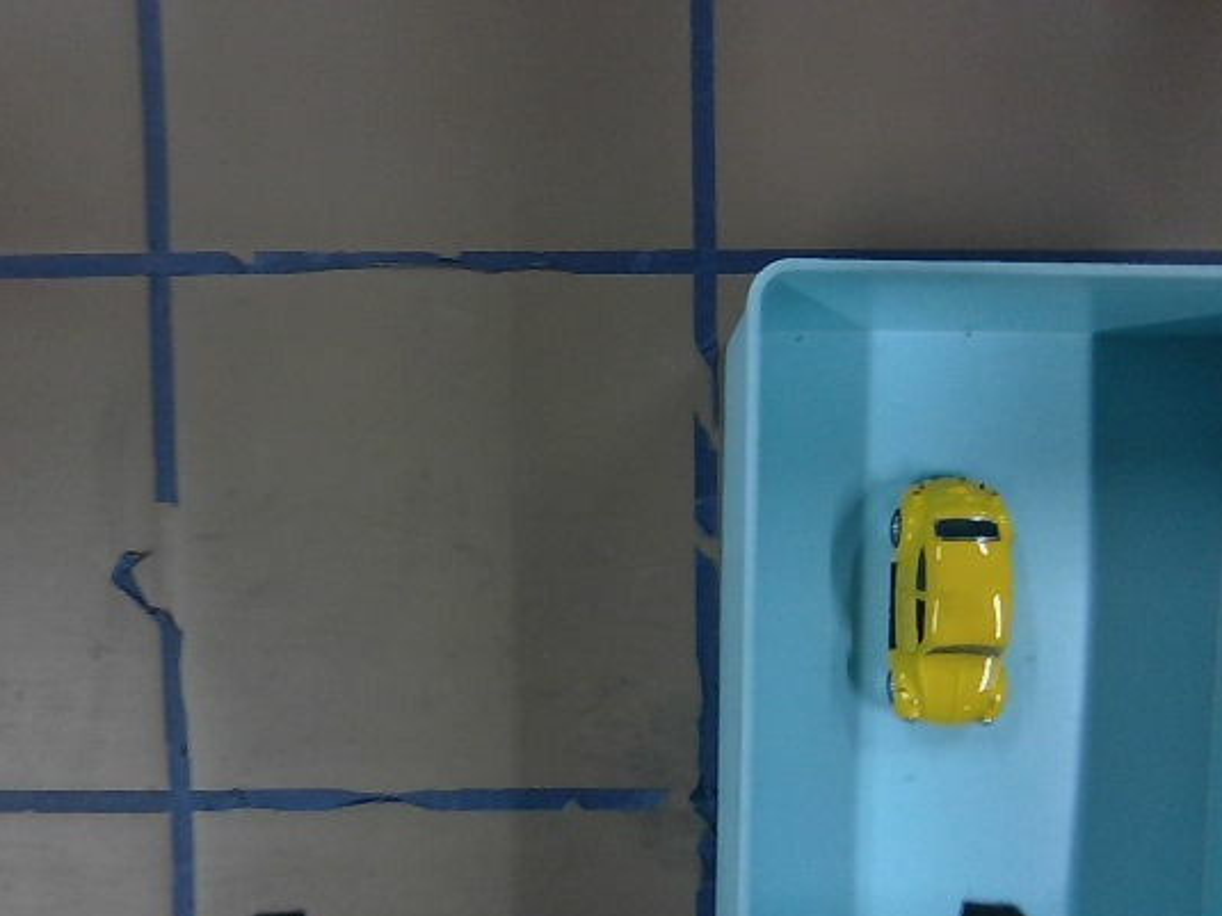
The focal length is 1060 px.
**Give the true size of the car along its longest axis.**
10.4 cm

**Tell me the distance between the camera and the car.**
43.2 cm

